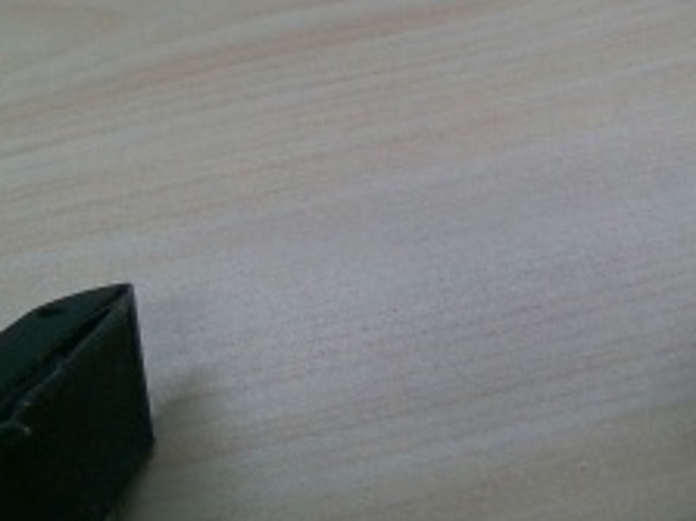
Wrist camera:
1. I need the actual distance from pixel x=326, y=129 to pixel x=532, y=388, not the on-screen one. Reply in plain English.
~2.3 inches
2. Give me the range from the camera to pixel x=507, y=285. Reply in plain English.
Close to 4.2 inches.
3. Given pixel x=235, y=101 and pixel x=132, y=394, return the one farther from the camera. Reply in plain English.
I'd go with pixel x=235, y=101.
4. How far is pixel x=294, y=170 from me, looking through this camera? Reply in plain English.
Around 4.7 inches.
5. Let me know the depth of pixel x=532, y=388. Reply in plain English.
The depth is 3.8 inches.
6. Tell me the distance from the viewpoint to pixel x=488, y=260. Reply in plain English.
It's about 4.2 inches away.
